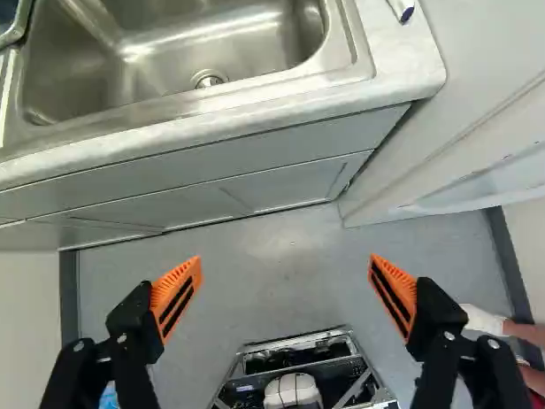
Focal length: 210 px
Quick sanity check: the point at (206, 188) more than 0.8 meters out from the camera?
Answer:
no
Quick sanity check: the point at (121, 313) more than 0.06 meters out from the camera?
Answer:
yes
Quick sanity check: the point at (387, 369) more than 0.5 meters out from the camera?
Answer:
yes
Quick sanity check: the point at (221, 305) more than 0.5 meters out from the camera?
Answer:
yes
Quick sanity check: the point at (198, 368) more than 0.65 meters out from the camera?
Answer:
yes
Quick sanity check: the point at (93, 183) more than 0.65 meters out from the camera?
Answer:
no
What is the distance between the camera and the point at (228, 34)?
Answer:
roughly 0.576 meters
